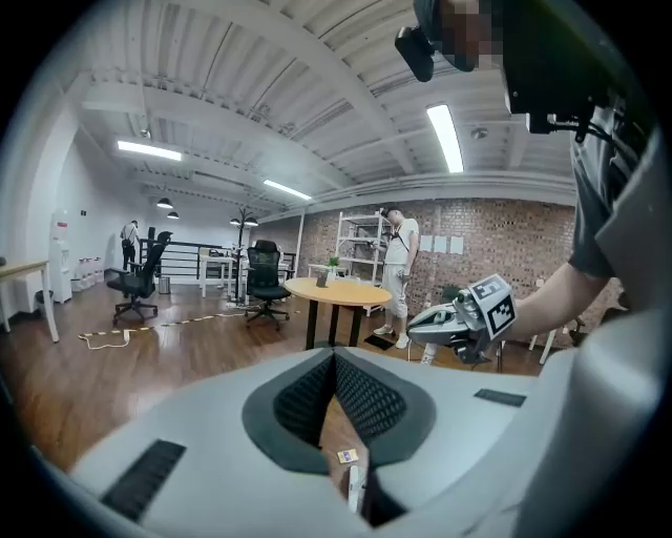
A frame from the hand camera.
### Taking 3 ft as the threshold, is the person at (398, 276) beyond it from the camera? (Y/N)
Y

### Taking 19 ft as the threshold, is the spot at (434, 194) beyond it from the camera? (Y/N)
N

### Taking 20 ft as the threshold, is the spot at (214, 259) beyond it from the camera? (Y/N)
N

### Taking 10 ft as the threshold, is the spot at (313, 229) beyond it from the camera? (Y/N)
Y

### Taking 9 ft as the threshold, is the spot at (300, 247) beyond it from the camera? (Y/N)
Y

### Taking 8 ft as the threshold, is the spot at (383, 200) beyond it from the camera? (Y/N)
Y

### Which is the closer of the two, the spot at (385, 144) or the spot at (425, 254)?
the spot at (385, 144)

